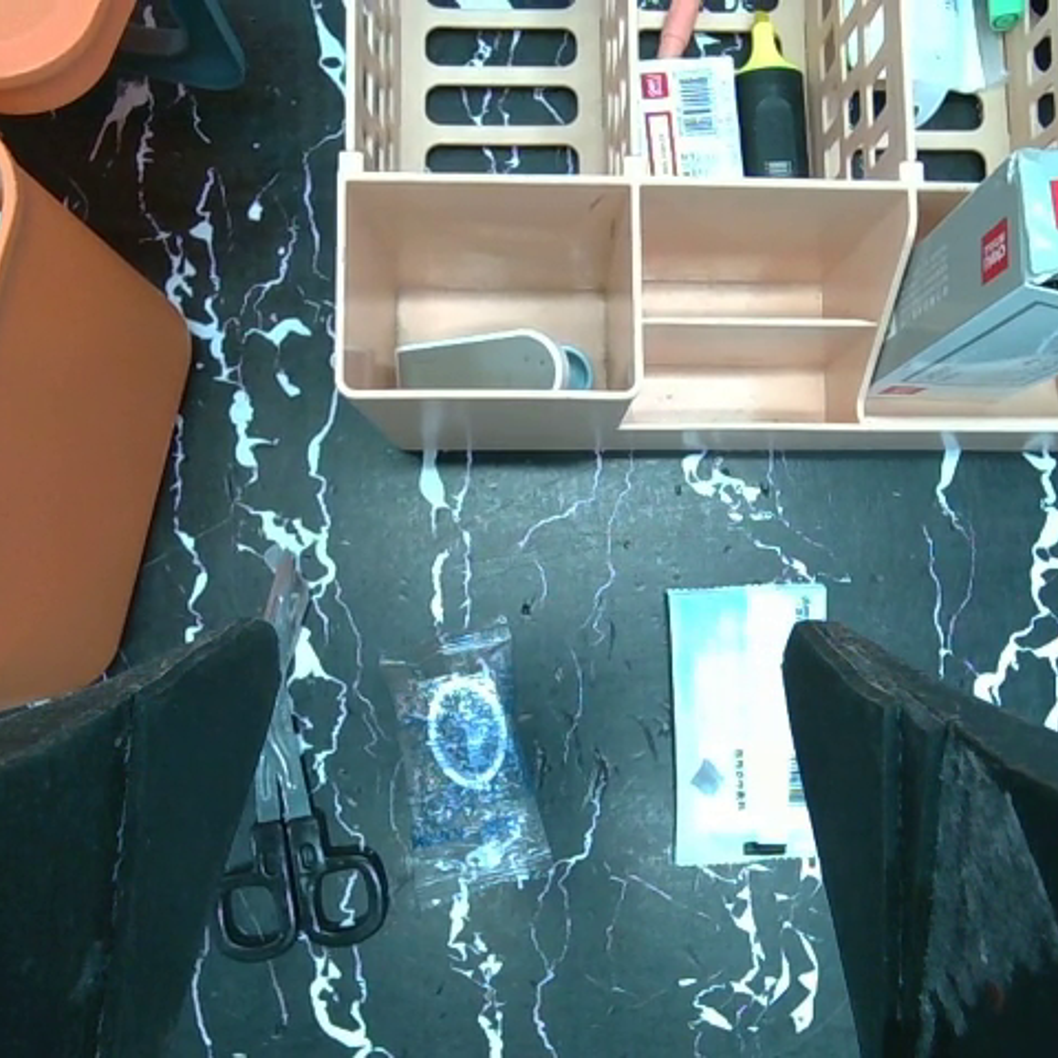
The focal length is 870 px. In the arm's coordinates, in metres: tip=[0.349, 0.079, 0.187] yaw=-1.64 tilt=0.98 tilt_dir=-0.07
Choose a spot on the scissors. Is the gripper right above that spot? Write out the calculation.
Scissors: pixel (294, 858)
Going straight down, the gripper lands at: (543, 629)
Offset right in the picture ≈ -0.090 m
Offset up in the picture ≈ -0.081 m
Picture right, in the arm's axes = (cos(yaw), sin(yaw)) = (cos(-1.64), sin(-1.64)) = (-0.069, -0.998)
Picture up, in the arm's axes = (-sin(yaw), cos(yaw)) = (0.998, -0.069)
Move = offset right × picture right + offset up × picture up = -0.090 × (-0.069, -0.998) + (-0.081) × (0.998, -0.069) = (-0.075, 0.095) m
New position = tip + move = (0.349, 0.079) + (-0.075, 0.095) = (0.274, 0.174) m
Length of the move = √((-0.075)² + 0.095²) = 0.121 m
Lined up (within 0.02 m)? 0.121 ≥ 0.02, so no
